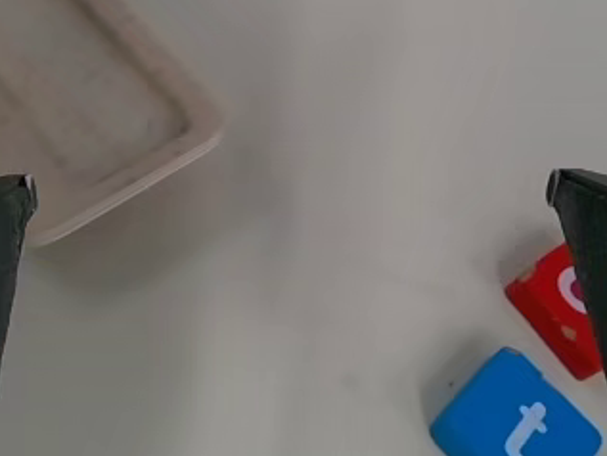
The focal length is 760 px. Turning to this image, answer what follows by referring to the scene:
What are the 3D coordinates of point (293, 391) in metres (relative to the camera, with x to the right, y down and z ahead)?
(-0.002, 0.038, 0.184)

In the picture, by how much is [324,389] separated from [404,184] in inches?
2.78

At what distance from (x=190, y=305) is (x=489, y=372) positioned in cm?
7.4

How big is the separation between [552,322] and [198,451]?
0.324ft

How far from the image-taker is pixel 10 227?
95 millimetres

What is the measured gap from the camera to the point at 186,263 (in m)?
0.191

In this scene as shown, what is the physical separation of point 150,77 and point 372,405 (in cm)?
10.3

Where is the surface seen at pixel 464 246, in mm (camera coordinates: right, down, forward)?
(46, 5, 221)

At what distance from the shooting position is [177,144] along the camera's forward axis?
196mm

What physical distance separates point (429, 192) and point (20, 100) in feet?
0.392

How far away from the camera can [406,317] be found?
0.668ft

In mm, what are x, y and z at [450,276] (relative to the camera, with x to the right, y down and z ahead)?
(40, 13, 215)

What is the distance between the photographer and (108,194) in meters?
0.183

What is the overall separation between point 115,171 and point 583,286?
0.400 feet

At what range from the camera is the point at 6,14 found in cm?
20.3

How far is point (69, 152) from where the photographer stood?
186mm

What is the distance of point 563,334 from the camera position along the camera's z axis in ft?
0.673

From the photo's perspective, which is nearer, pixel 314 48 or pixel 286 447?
pixel 286 447

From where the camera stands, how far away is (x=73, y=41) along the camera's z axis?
0.205 m

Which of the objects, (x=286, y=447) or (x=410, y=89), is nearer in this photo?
(x=286, y=447)
